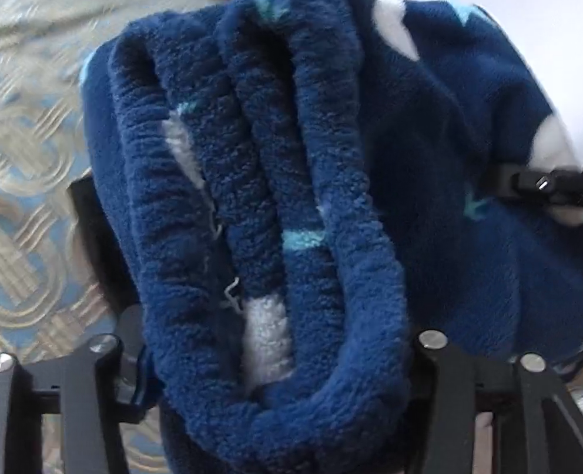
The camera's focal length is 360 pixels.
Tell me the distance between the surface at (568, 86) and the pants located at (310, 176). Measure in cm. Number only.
184.2
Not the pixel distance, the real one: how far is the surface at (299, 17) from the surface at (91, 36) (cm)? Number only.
33.3
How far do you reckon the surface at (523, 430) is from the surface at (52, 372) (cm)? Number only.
10.4
